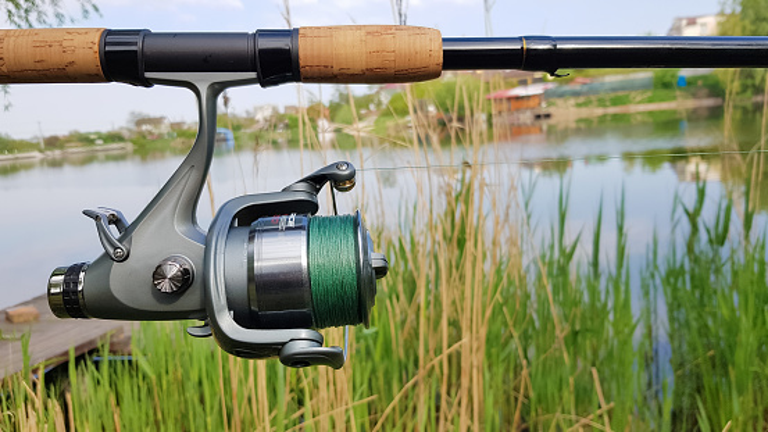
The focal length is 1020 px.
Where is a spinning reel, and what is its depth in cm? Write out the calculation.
Position in the image: (234, 259)
Edge pixels: (56, 270), (384, 275)
Apparent span = √((384 - 56)² + (275 - 270)²) = 328 px
Physical span ≈ 13.9 cm
Depth = focal length × physical span / apparent span = 1020 × 13.9 / 328 = 43.2 cm
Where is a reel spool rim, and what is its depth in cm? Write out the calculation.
Position in the image: (364, 271)
Edge pixels: (359, 210), (367, 327)
Apparent span = √((367 - 359)² + (327 - 210)²) = 117 px
Physical span ≈ 5.0 cm
Depth = focal length × physical span / apparent span = 1020 × 5.0 / 117 = 43.6 cm
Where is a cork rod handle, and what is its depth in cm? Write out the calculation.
Position in the image: (370, 53)
Edge pixels: (299, 54), (442, 53)
Apparent span = √((442 - 299)² + (54 - 53)²) = 143 px
Physical span ≈ 6.6 cm
Depth = focal length × physical span / apparent span = 1020 × 6.6 / 143 = 47.1 cm
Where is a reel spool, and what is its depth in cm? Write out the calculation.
Position in the image: (302, 272)
Edge pixels: (225, 275), (386, 268)
Apparent span = √((386 - 225)² + (275 - 268)²) = 161 px
Physical span ≈ 6.8 cm
Depth = focal length × physical span / apparent span = 1020 × 6.8 / 161 = 43.1 cm
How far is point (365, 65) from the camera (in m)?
0.47
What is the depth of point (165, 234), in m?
0.43
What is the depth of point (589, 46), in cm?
43.9
